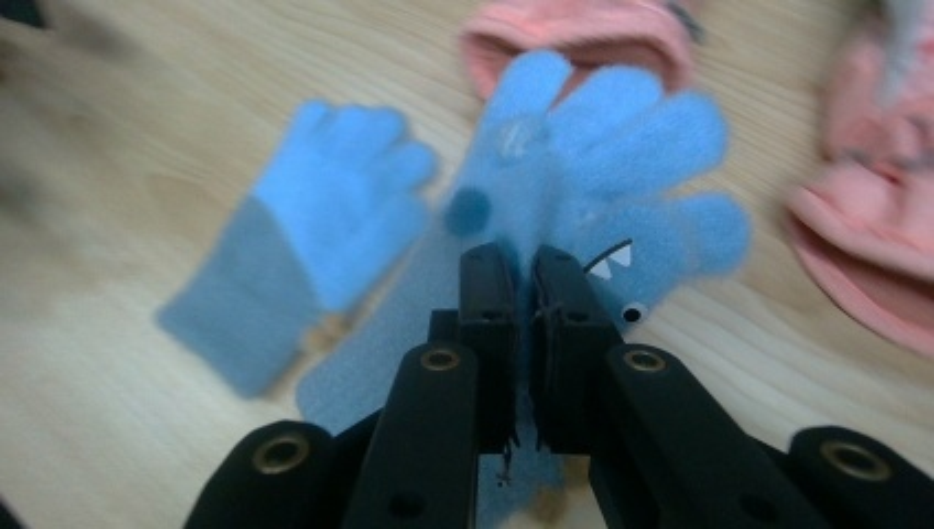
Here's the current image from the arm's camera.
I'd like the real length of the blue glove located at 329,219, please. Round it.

13 cm

